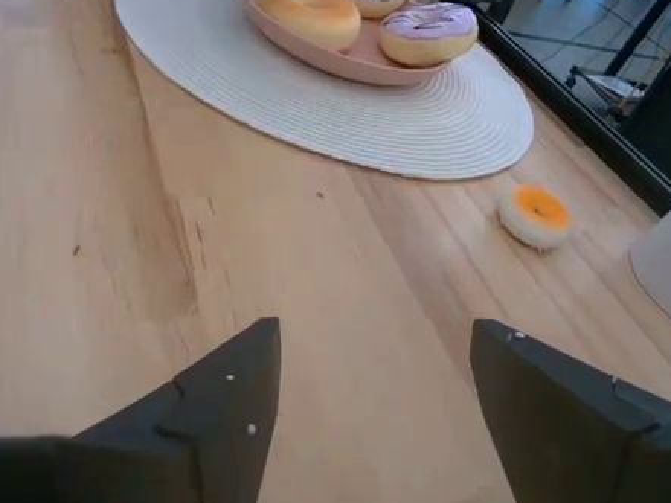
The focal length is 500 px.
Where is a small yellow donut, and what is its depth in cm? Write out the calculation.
Pixel: (534, 215)
Edge pixels: (510, 191), (561, 243)
Size in pixels = √((561 - 510)² + (243 - 191)²) = 73 px
Physical size ≈ 4.6 cm
Depth = focal length × physical size / size in pixels = 500 × 4.6 / 73 = 31.5 cm
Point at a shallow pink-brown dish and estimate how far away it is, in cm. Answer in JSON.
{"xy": [362, 66], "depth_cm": 37.0}
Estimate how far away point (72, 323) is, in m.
0.19
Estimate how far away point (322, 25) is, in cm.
37.6
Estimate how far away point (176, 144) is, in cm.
28.0
